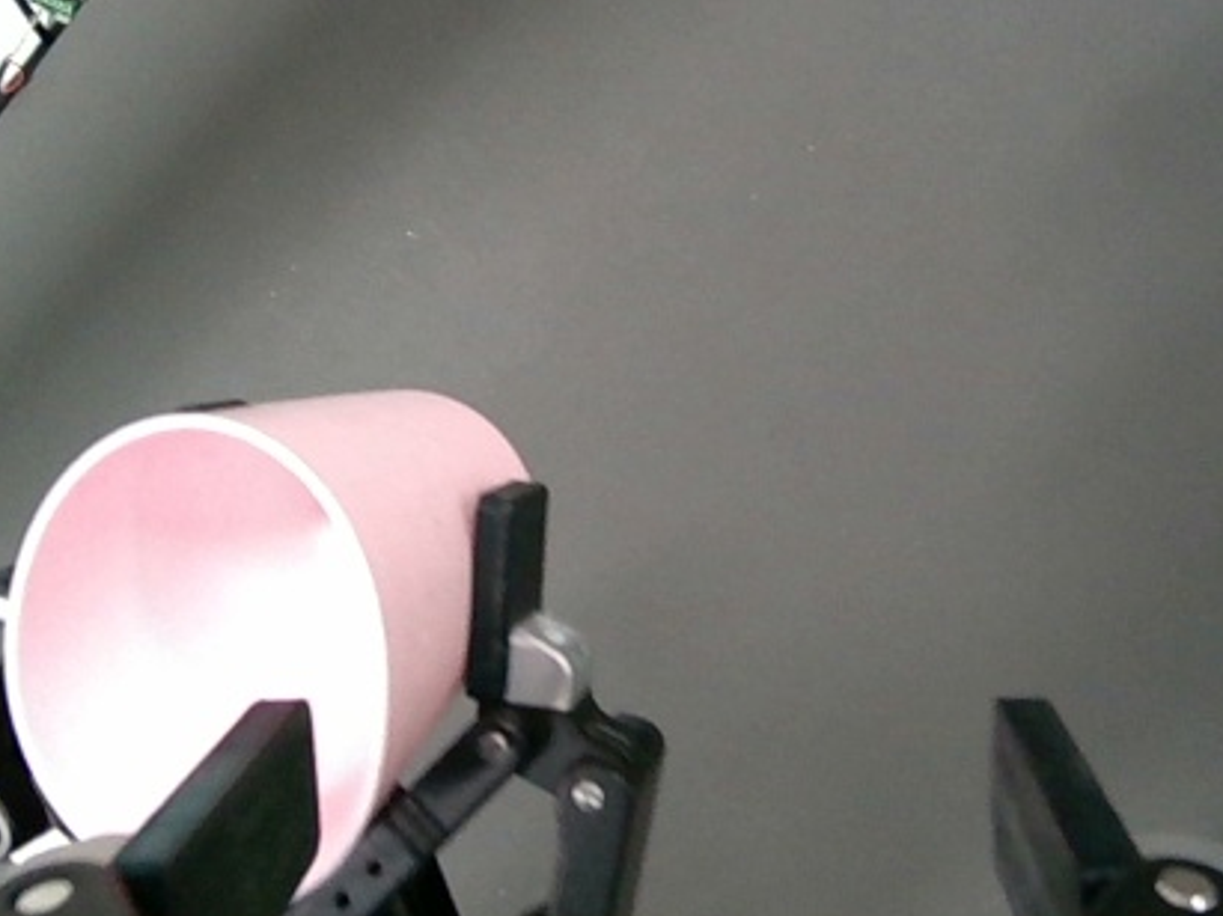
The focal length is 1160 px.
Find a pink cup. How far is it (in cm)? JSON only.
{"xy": [227, 560], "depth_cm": 23.4}
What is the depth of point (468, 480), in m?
0.22
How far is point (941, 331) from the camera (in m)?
0.65
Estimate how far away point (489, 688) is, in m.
0.21
